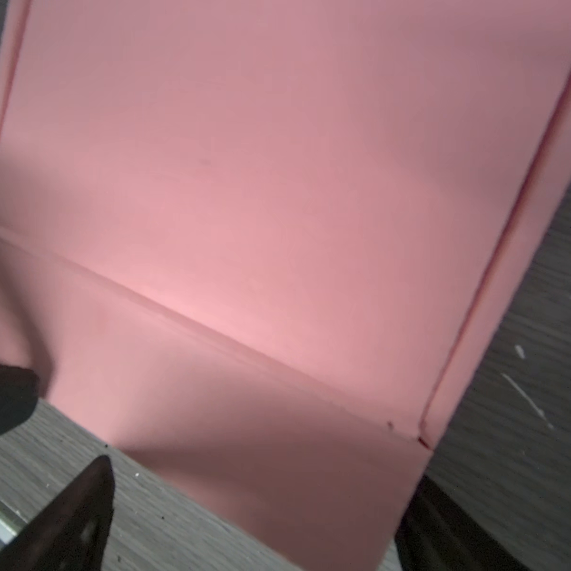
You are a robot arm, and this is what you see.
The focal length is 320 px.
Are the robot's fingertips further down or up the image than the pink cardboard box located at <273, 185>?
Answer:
down
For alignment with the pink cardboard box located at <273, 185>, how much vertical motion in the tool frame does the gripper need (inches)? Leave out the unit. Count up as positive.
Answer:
+2.9
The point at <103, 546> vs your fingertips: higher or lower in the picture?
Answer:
lower
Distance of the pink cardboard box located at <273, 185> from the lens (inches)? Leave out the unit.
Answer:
2.9
